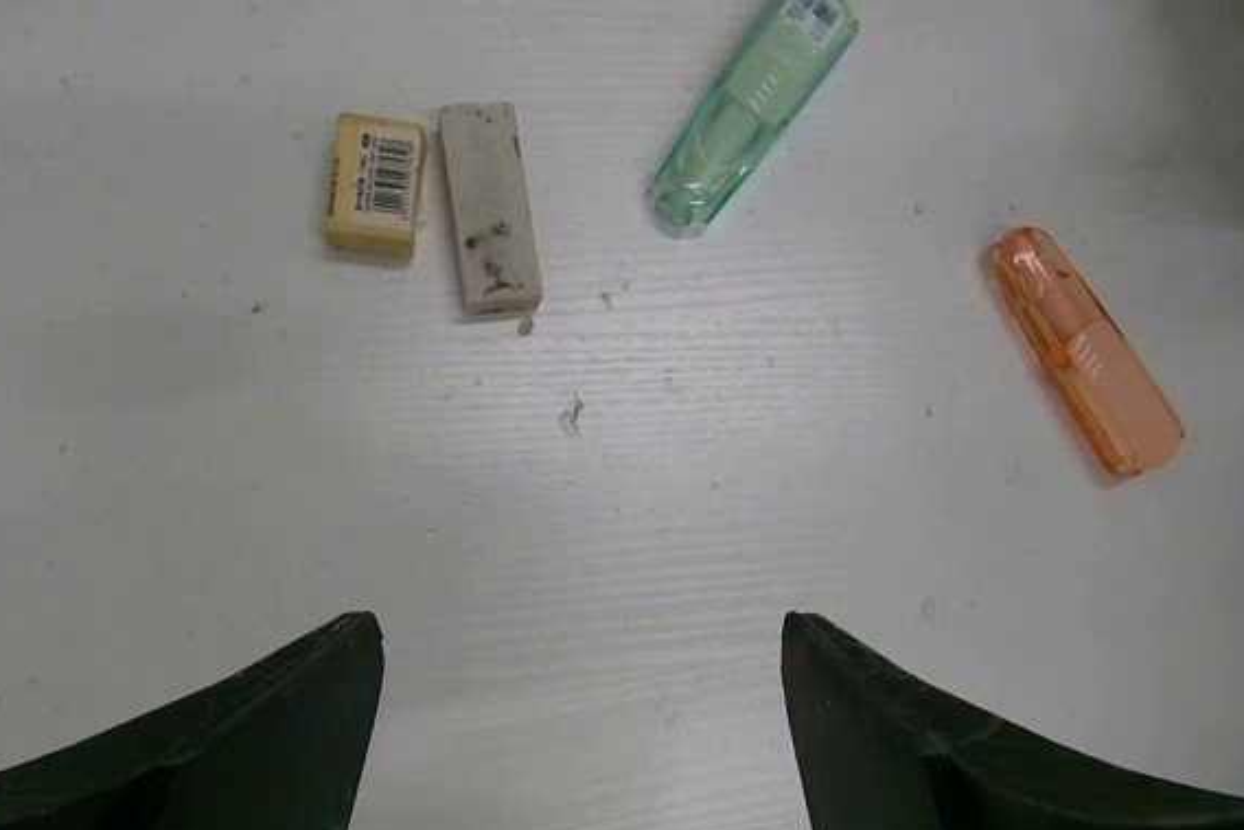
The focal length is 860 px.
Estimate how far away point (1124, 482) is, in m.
0.271
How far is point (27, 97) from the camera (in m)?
0.216
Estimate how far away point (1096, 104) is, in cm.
27.9
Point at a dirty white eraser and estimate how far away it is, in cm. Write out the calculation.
Position in the image: (498, 252)
Edge pixels: (476, 104), (505, 312)
Span in pixels = √((505 - 476)² + (312 - 104)²) = 210 px
Real span ≈ 5.6 cm
Depth = focal length · real span / span in pixels = 860 · 5.6 / 210 = 22.9 cm
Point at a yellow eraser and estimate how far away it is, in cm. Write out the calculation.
Position in the image: (375, 185)
Edge pixels: (367, 253), (384, 119)
Span in pixels = √((384 - 367)² + (253 - 119)²) = 135 px
Real span ≈ 3.5 cm
Depth = focal length · real span / span in pixels = 860 · 3.5 / 135 = 22.3 cm
